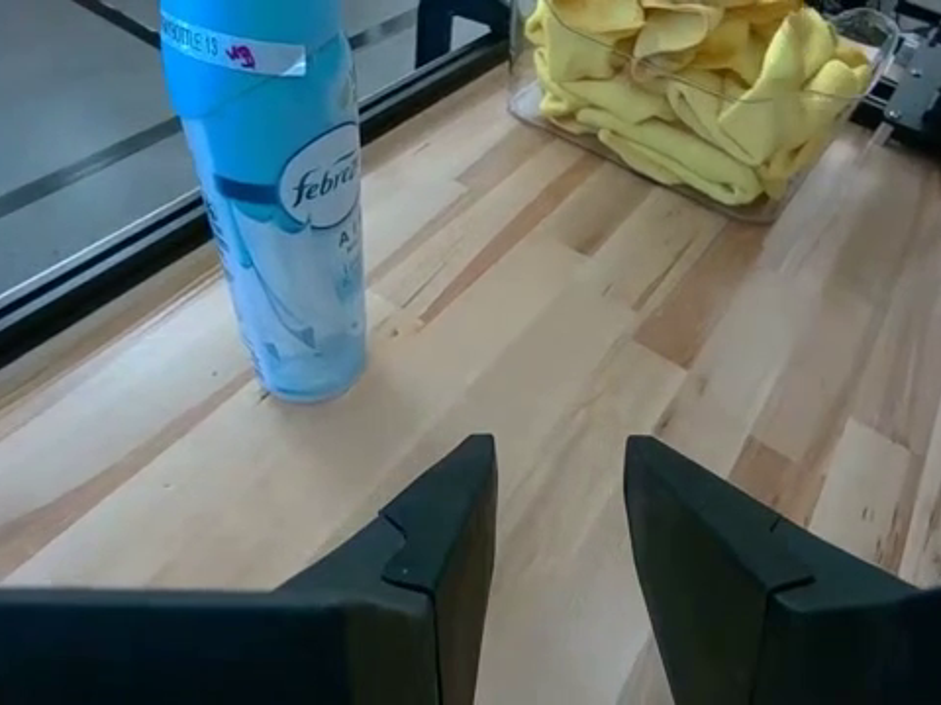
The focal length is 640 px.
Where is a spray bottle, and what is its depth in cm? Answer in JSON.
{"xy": [281, 218], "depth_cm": 22.5}
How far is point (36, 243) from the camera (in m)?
1.511
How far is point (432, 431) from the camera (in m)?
0.315
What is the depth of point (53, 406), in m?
0.296
